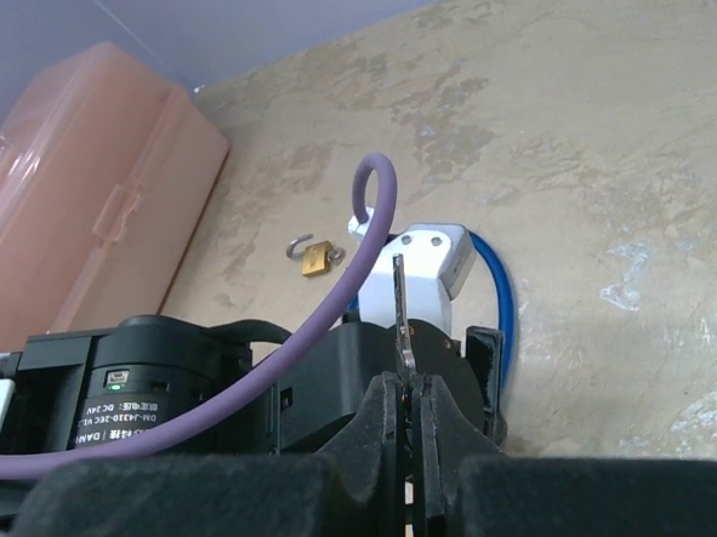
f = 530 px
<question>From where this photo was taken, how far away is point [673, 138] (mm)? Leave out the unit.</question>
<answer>422</answer>
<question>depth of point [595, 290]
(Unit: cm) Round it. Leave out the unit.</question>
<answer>40</answer>
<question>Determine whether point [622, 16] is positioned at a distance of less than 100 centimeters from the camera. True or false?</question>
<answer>True.</answer>
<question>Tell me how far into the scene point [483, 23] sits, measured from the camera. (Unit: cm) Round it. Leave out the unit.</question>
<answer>64</answer>
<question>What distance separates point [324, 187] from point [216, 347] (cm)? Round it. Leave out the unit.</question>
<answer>46</answer>
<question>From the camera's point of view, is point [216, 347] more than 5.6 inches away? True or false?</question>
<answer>True.</answer>
